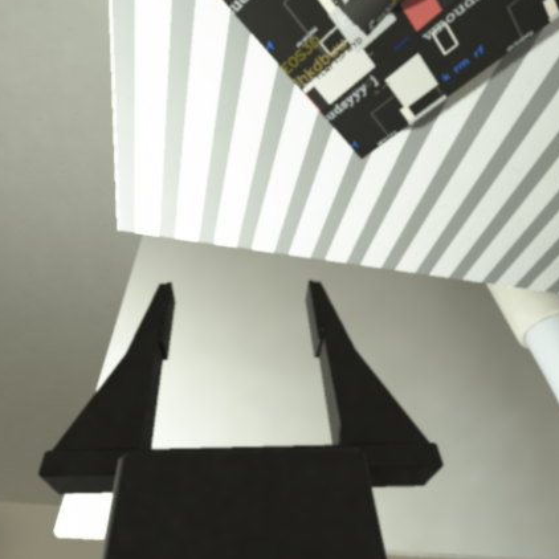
Quick one: depth of the surface at (445, 262)? A rough figure will do. Answer in a sentence.
Answer:
Measured from the camera, the surface at (445, 262) is 48 centimetres away.
With the surface at (423, 155) as zero, what's the depth of the surface at (29, 115)? A rough figure will do. Answer in a sentence.
Answer:
The extra depth of the surface at (29, 115) over the surface at (423, 155) is 77 centimetres.
Find the distance between the book at (427, 33) and the camera. A rough figure will do. Answer in a sentence.
Answer:
The estimated depth of the book at (427, 33) from the camera is 27 centimetres.
How long would a straight line from the book at (427, 33) to the surface at (388, 511) be? A rough figure will do. Answer in a sentence.
Answer:
The straight-line distance between the book at (427, 33) and the surface at (388, 511) is 47 centimetres.
